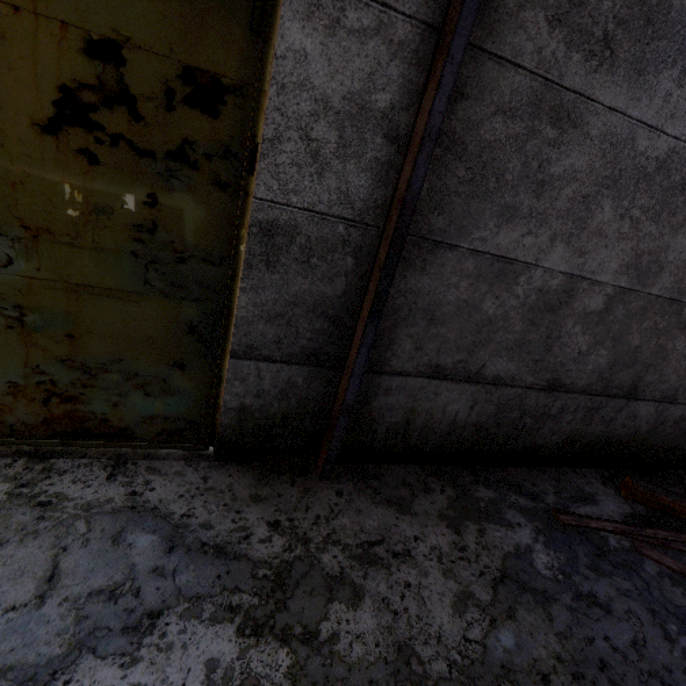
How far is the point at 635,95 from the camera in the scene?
3.48m

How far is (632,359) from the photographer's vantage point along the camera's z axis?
16.2ft

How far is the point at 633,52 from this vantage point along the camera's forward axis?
3323mm

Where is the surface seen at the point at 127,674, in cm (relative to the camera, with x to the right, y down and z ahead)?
(-127, 197, 256)

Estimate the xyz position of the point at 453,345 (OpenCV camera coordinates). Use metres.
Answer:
(1.10, 0.03, 4.26)

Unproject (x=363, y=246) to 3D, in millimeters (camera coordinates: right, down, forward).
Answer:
(179, -776, 3583)

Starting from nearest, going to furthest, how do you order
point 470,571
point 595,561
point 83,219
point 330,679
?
point 330,679 < point 83,219 < point 470,571 < point 595,561

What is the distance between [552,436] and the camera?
528 cm

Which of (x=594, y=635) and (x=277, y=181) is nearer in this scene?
(x=277, y=181)

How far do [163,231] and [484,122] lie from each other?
8.39 feet

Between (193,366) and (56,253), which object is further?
(193,366)

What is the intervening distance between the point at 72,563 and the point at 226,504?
45.1 inches

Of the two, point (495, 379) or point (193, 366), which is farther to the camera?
point (495, 379)

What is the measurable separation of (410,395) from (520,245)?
5.85ft

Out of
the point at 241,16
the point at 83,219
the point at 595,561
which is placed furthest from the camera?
the point at 595,561

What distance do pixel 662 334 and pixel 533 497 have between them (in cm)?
244

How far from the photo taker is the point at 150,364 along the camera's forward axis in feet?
12.8

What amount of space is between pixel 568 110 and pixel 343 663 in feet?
14.5

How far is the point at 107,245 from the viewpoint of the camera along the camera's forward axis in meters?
3.39

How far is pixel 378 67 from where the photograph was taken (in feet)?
9.91

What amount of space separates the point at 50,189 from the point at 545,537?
5.30 meters

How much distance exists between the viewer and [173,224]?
3413 millimetres

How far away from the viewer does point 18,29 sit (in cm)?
276
